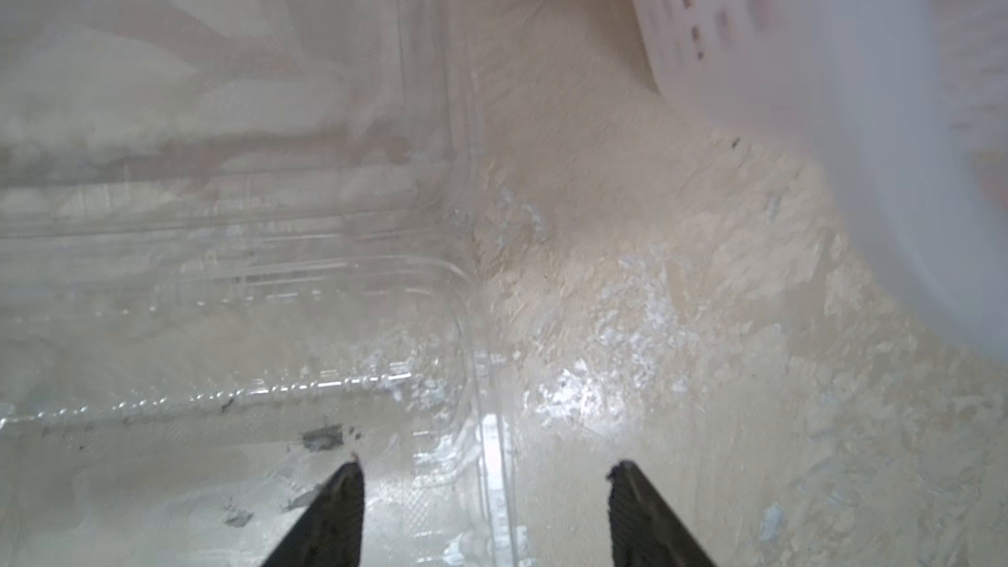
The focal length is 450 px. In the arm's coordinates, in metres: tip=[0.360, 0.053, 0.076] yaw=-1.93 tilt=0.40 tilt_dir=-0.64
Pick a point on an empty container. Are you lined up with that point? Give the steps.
Empty container: pixel (168, 159)
Spot straight below the gripper: (470, 382)
Gap right in the picture ~ -0.092 m
Gap up in the picture ~ 0.070 m
Picture right, in the arm's axes = (cos(yaw), sin(yaw)) = (cos(-1.93), sin(-1.93)) = (-0.352, -0.936)
Picture up, in the arm's axes = (-sin(yaw), cos(yaw)) = (0.936, -0.352)
Move = gap right * picture right + gap up * picture up = -0.092 * (-0.352, -0.936) + 0.070 * (0.936, -0.352) = (0.098, 0.061) m
Goal = tip + move = (0.360, 0.053) + (0.098, 0.061) = (0.458, 0.114) m
Distance to move = sqrt(0.098**2 + 0.061**2) = 0.115 m
Lined up (within 0.02 m)? 0.115 >= 0.02, so no
